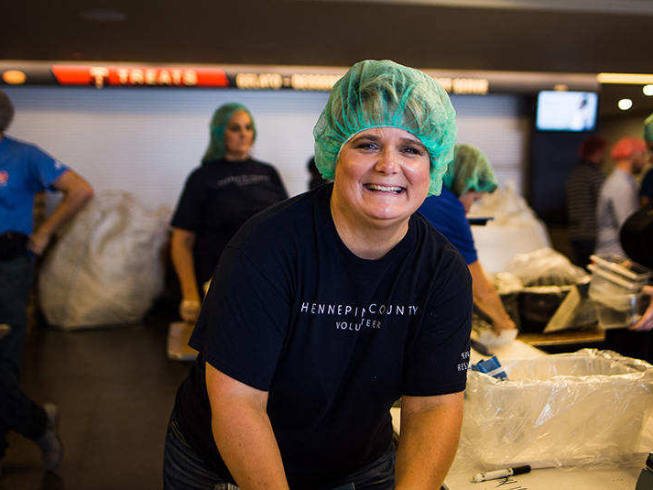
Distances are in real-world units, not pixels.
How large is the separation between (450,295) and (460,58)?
466 centimetres

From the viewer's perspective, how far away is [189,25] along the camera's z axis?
165 inches

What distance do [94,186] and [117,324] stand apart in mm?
1430

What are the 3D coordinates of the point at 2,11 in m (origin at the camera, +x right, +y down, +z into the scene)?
(-2.16, -1.55, 3.86)

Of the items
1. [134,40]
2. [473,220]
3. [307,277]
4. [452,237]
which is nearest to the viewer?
[307,277]

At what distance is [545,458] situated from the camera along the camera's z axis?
1254mm

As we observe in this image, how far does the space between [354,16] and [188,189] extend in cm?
201

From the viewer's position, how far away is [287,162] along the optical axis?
18.6 feet

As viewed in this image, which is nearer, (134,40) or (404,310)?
(404,310)

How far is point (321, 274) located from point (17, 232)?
199 cm

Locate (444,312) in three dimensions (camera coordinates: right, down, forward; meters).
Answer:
(0.23, 0.13, 1.11)

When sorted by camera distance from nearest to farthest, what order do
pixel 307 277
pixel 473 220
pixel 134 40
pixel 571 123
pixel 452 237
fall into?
pixel 307 277
pixel 452 237
pixel 473 220
pixel 134 40
pixel 571 123

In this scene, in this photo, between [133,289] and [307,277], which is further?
[133,289]

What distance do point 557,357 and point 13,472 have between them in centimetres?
239

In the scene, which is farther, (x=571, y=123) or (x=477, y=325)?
(x=571, y=123)

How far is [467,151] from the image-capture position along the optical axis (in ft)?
7.23

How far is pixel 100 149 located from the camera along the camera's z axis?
5.51m

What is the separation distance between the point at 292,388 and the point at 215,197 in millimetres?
1864

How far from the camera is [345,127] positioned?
42.9 inches

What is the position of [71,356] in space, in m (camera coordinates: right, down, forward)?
(-1.82, 0.80, 4.15)

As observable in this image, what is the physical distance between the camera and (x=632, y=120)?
8921mm

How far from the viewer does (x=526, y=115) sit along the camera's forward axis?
5.85 meters

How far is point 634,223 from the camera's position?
2.36m
